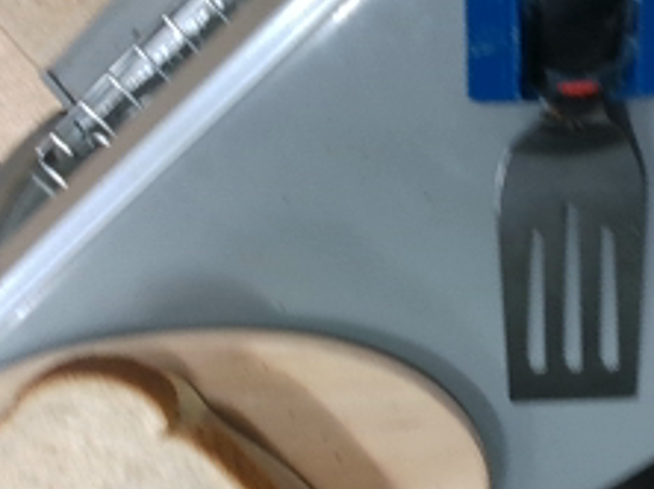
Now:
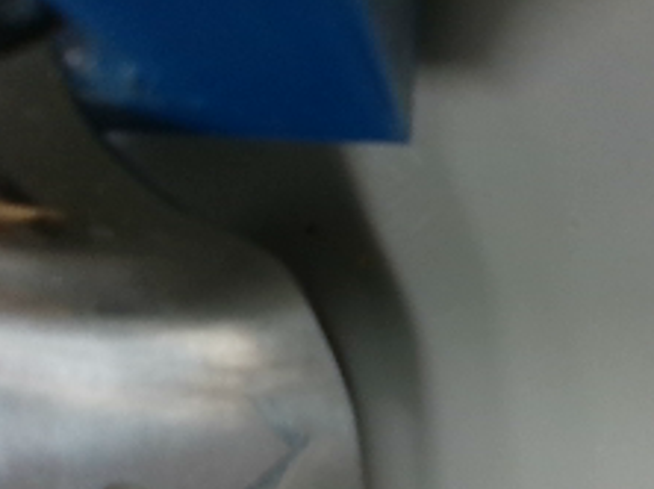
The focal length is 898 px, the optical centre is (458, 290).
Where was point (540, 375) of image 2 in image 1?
out of view
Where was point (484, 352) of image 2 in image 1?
out of view
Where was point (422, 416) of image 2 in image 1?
[640, 267]
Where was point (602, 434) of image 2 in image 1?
out of view
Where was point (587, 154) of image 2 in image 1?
out of view
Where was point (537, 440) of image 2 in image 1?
out of view
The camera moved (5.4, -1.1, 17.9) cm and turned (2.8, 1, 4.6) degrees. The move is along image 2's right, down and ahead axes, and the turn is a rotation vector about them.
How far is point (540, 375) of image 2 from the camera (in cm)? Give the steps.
Match in image 1: out of view, so can't triangulate
Depth by eye ~ 9.1 cm
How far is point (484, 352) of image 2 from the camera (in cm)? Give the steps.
Match in image 1: out of view, so can't triangulate
Depth by eye ~ 9.0 cm
